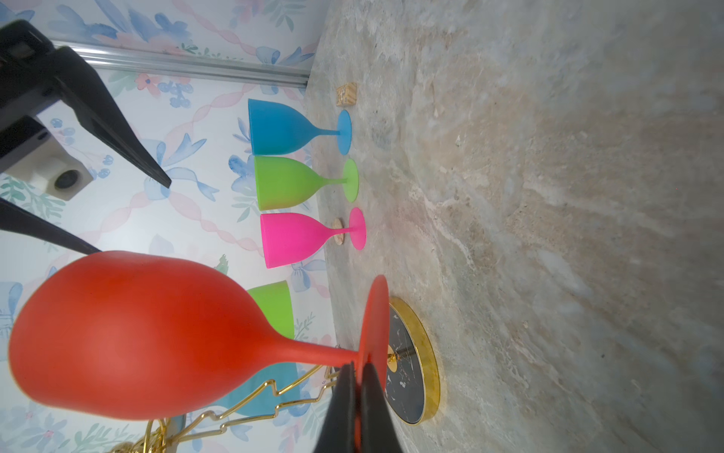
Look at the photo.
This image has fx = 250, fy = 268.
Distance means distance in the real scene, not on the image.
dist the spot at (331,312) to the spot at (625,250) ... 65.8 centimeters
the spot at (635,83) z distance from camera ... 12.8 centimeters
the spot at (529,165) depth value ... 17.9 centimeters
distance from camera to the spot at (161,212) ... 61.4 centimeters
